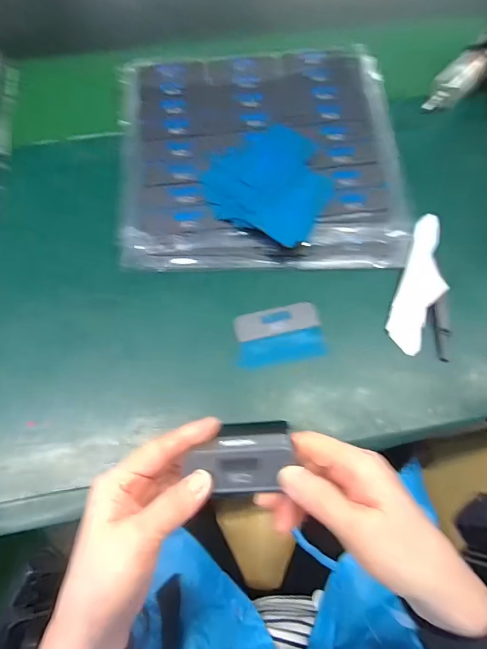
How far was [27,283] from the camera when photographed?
34.2 cm

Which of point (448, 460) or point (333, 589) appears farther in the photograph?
point (448, 460)

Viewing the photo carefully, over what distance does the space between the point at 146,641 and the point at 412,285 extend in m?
0.405

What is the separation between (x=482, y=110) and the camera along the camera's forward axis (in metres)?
0.427

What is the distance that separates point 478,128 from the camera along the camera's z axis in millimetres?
431

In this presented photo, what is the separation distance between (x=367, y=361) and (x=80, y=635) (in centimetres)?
26.4

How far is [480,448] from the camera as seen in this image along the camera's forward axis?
51.2 cm

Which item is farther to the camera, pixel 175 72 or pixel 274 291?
pixel 175 72

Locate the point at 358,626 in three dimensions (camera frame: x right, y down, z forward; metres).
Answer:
(0.105, 0.275, 0.332)

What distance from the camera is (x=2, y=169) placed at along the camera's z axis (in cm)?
38.5

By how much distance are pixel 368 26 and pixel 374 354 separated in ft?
2.085

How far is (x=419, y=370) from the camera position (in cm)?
32.2

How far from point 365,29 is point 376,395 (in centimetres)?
66.4

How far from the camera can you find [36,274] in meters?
0.346

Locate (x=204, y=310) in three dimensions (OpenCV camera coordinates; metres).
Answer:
(-0.033, -0.011, 0.336)

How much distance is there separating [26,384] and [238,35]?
707 mm

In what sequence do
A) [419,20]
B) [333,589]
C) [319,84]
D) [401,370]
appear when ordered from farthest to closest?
[419,20], [319,84], [333,589], [401,370]

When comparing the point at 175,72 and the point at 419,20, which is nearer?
the point at 175,72

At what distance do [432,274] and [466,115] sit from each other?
8.90 inches

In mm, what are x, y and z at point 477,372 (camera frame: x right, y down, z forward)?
(201, 42, 325)

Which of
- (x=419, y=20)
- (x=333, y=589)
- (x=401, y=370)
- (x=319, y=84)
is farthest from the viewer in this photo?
(x=419, y=20)

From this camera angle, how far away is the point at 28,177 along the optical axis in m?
0.379

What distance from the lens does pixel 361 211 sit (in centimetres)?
35.7
